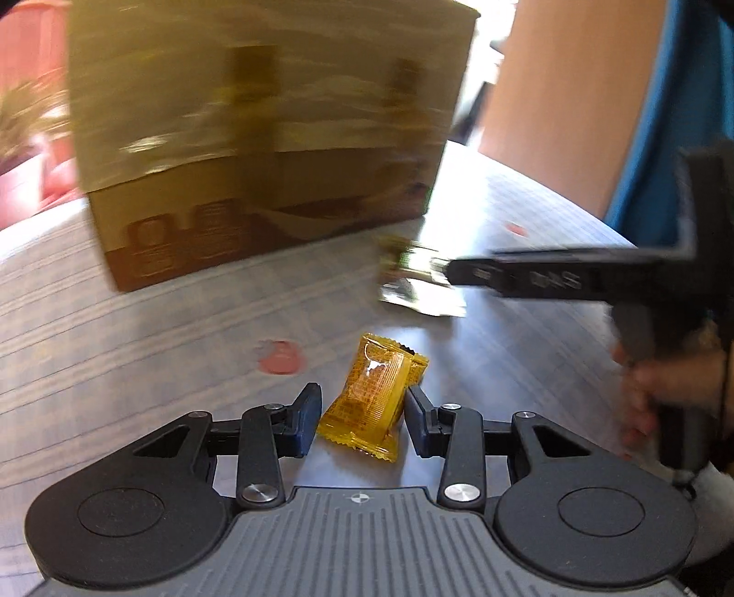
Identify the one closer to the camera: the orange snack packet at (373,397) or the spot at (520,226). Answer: orange snack packet at (373,397)
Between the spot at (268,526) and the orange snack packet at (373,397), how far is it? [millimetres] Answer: 102
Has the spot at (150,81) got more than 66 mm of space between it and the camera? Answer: Yep
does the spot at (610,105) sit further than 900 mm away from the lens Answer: Nope
